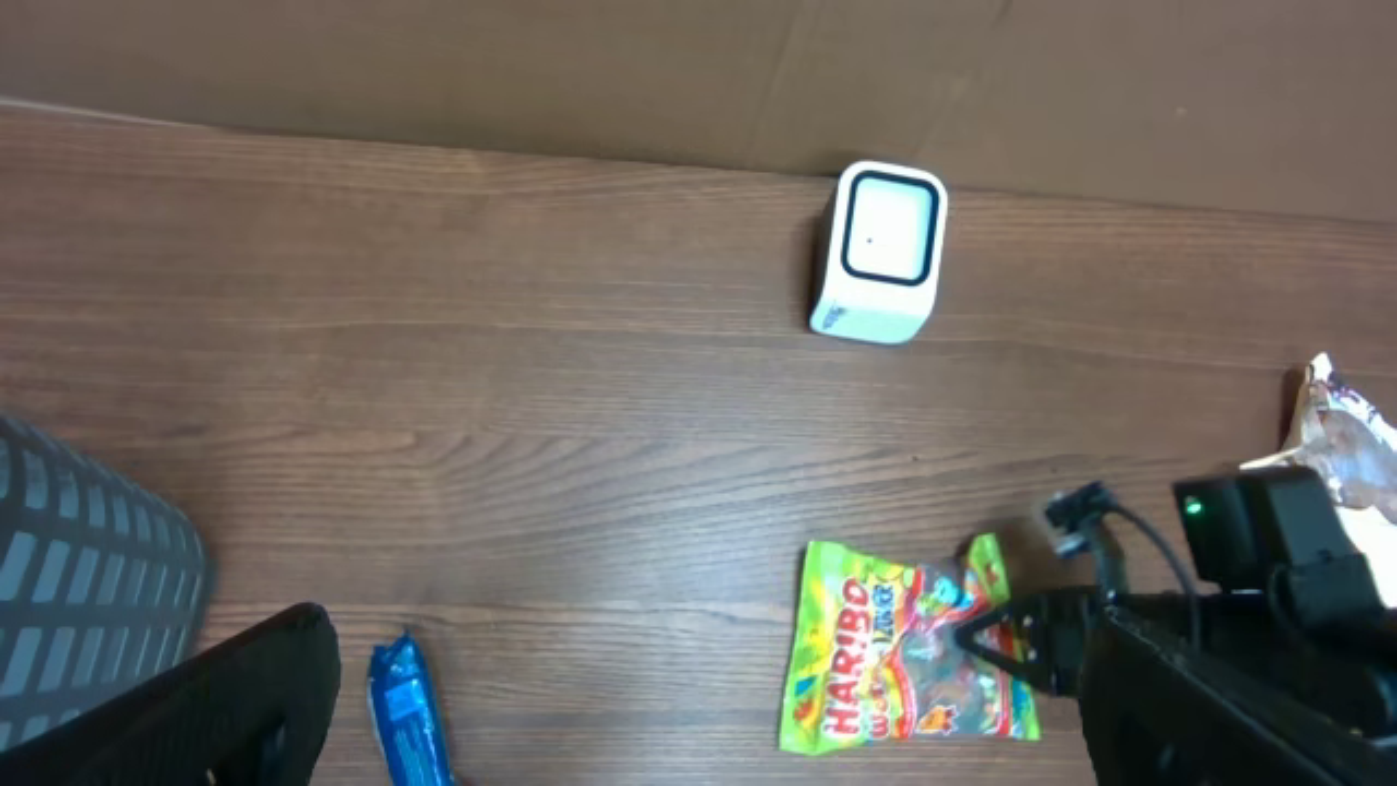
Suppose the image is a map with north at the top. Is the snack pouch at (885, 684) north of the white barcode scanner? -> No.
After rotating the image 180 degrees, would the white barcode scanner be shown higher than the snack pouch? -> No.
